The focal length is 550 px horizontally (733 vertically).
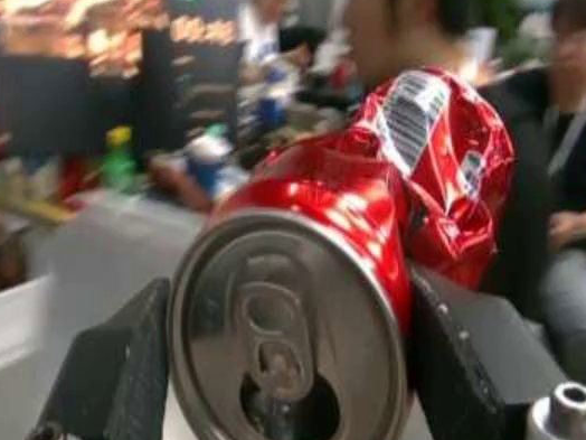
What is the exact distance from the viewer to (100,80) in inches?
46.95

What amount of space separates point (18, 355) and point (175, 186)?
0.987 m

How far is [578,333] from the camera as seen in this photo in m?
1.716

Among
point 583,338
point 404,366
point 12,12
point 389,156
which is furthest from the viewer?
point 583,338

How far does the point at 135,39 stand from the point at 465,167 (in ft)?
3.906

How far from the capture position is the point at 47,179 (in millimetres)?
1212

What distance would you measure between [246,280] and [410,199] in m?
0.050

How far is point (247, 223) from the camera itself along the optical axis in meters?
0.110

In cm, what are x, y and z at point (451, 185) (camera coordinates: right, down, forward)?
(4.1, -0.6, 14.7)

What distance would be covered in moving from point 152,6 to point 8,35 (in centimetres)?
32.1

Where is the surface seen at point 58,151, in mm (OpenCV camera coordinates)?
(-518, -114, 1165)

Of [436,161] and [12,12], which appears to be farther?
[12,12]

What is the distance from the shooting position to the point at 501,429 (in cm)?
8.4

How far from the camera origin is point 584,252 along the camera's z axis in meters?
1.951

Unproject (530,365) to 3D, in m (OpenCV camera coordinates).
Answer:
(0.038, 0.018, 0.091)

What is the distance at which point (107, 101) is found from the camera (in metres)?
1.210

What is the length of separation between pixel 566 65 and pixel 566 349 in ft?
2.195

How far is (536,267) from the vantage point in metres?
0.934

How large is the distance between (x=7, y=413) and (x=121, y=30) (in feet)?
3.320

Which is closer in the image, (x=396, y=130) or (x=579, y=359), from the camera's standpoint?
(x=396, y=130)

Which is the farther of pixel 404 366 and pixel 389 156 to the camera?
pixel 389 156

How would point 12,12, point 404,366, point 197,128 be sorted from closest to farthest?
1. point 404,366
2. point 12,12
3. point 197,128

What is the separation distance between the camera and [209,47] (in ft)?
4.428
